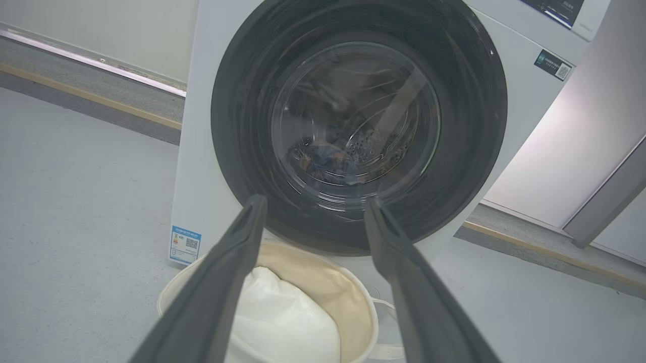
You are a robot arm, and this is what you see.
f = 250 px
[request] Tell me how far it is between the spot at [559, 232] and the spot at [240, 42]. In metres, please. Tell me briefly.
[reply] 2.213 m or so.
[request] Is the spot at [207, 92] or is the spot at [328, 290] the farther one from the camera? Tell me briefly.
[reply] The farther one is the spot at [328, 290].
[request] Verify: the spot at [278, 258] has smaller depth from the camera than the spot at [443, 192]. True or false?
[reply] false
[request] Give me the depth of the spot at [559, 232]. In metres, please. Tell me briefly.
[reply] Looks like 1.623 m.
